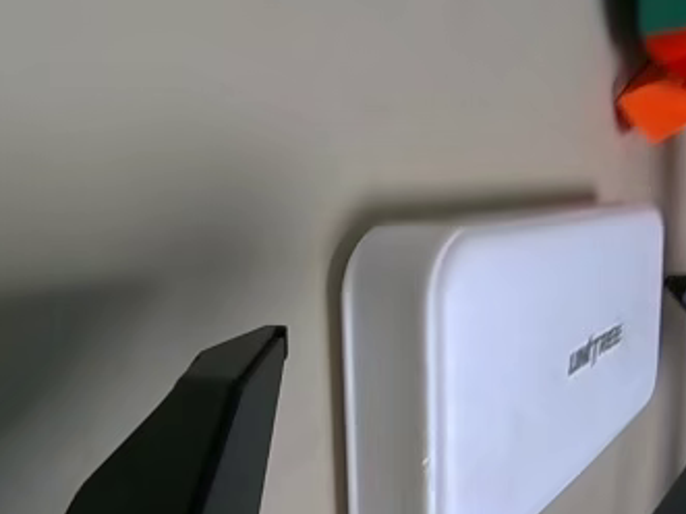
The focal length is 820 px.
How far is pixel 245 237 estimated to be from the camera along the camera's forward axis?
172mm

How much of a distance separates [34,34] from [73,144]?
1.7cm

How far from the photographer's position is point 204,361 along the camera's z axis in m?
0.109

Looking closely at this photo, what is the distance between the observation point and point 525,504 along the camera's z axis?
22.1 centimetres

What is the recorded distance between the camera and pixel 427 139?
22.7cm

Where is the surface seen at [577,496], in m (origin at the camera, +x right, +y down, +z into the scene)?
(0.098, 0.101, 0.330)

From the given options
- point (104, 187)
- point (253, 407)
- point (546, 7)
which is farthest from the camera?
point (546, 7)

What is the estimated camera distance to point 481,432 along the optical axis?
0.198 meters

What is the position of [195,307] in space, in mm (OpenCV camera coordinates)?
(-28, 10, 161)

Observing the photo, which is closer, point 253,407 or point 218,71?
point 253,407

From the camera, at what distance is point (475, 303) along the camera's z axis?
193 millimetres

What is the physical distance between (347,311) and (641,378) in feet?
0.545

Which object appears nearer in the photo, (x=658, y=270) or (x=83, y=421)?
(x=83, y=421)

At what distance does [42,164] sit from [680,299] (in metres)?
0.349

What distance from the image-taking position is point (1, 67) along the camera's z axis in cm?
13.3

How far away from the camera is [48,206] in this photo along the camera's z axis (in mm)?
138

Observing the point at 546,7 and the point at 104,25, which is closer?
the point at 104,25

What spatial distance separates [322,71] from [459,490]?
0.102m

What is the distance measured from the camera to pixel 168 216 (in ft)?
0.514

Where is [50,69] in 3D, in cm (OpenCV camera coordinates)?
(-4.6, -2.9, 13.9)

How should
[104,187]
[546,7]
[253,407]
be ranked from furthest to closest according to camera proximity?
1. [546,7]
2. [104,187]
3. [253,407]

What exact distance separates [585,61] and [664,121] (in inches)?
2.12

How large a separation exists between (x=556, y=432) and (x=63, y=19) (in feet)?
0.560
